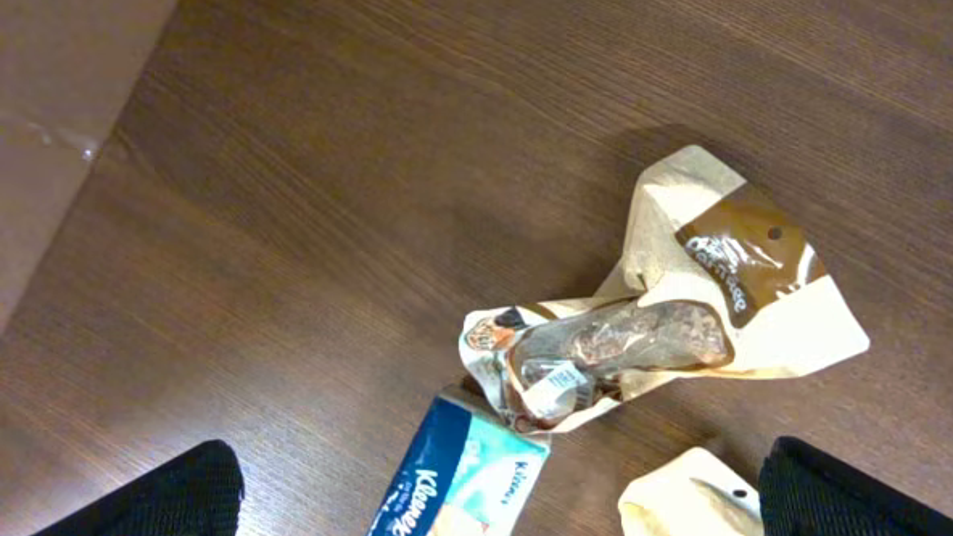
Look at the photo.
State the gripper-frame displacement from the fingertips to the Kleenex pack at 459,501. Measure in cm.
Left: 3.1 cm, then down: 16.7 cm, then forward: 13.9 cm.
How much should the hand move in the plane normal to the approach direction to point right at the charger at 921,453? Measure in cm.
Not in this picture.
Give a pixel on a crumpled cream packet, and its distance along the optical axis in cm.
693,517, 29.9 cm
